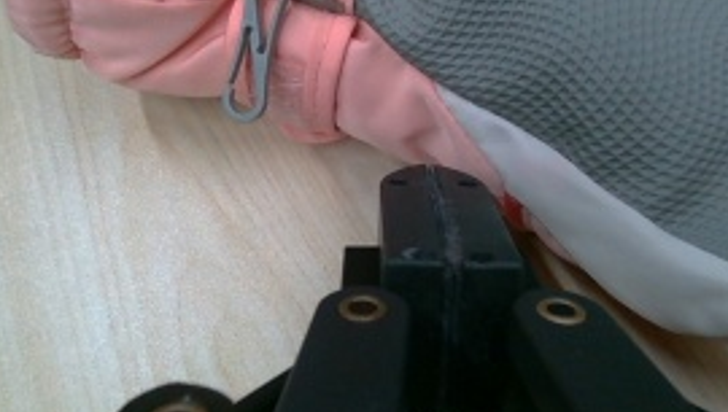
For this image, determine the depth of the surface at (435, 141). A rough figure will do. Roughly 9 cm.
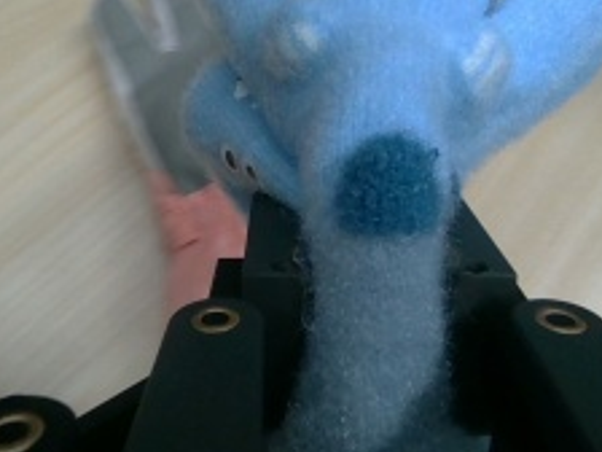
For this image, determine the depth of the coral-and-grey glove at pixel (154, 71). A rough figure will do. Roughly 25 cm.
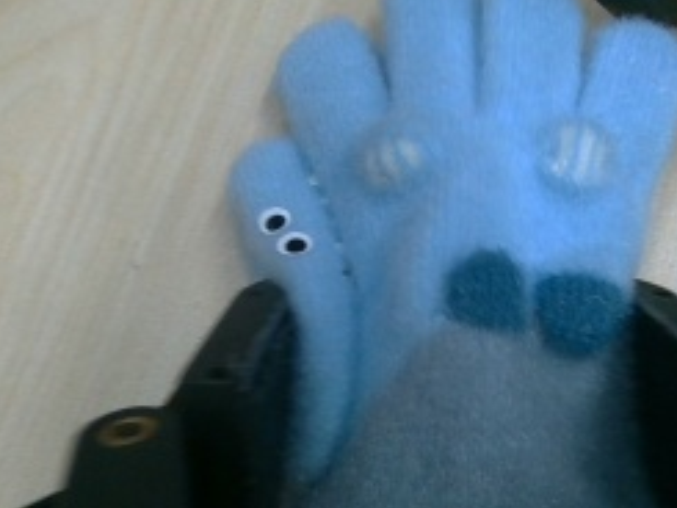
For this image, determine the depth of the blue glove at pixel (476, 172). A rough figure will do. Roughly 9 cm.
